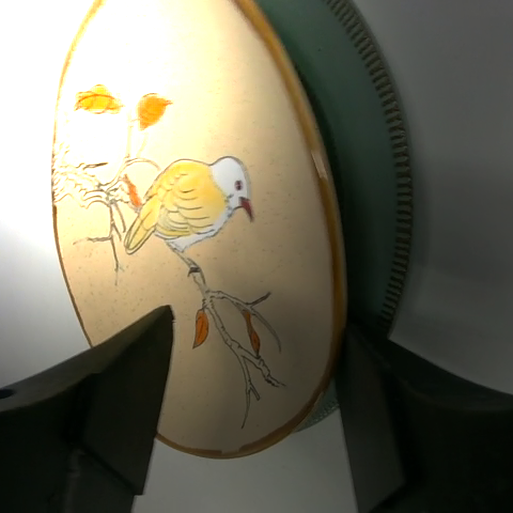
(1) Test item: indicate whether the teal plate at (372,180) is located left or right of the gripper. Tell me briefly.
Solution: Confirmed: right.
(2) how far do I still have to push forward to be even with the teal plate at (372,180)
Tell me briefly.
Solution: Approx. 2.2 centimeters.
